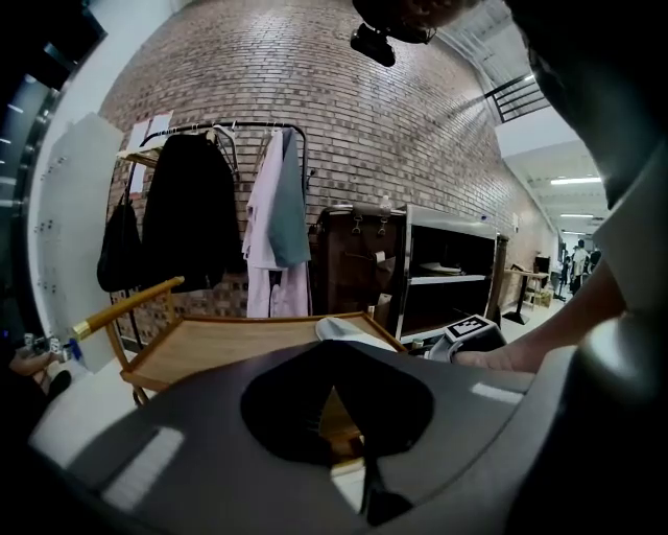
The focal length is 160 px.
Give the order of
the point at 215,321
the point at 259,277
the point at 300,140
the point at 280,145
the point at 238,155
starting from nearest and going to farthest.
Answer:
the point at 215,321 < the point at 280,145 < the point at 259,277 < the point at 238,155 < the point at 300,140

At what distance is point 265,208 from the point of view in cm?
45.3

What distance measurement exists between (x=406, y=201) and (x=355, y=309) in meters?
0.94

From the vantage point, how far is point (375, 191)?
102.3cm

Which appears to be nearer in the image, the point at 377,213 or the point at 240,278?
the point at 377,213

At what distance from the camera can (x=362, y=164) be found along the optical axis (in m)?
0.97

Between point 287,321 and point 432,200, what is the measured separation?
4.612 feet

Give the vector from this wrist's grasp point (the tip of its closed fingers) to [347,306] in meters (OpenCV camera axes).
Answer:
(0.046, 0.119, 0.521)

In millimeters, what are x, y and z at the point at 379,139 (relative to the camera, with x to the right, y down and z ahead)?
(342, -940, 977)

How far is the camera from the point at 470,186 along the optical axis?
4.207 feet

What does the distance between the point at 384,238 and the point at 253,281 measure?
1.817ft

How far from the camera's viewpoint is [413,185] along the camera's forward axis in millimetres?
1096

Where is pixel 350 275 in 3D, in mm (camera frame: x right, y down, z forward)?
(63, 41, 601)

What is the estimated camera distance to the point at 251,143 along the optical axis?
2.529 feet

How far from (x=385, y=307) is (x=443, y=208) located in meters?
1.17

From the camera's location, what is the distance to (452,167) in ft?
3.90

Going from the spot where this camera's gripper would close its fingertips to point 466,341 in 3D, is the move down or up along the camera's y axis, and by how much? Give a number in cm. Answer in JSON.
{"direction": "down", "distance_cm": 5.3}

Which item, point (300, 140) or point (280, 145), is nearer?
point (280, 145)

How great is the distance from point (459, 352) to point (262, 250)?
51.7cm

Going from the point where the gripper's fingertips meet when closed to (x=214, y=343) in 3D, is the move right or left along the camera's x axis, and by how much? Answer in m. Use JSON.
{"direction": "left", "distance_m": 0.322}

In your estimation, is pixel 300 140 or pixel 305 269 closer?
pixel 305 269

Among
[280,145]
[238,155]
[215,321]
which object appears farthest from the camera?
[238,155]

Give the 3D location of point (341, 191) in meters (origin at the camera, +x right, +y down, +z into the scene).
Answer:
(0.052, -0.473, 0.967)

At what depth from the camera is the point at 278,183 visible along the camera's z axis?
0.46 meters

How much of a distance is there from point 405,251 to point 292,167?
519 mm

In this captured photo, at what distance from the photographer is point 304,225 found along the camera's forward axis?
513 millimetres

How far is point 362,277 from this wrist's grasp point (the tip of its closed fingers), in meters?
0.49
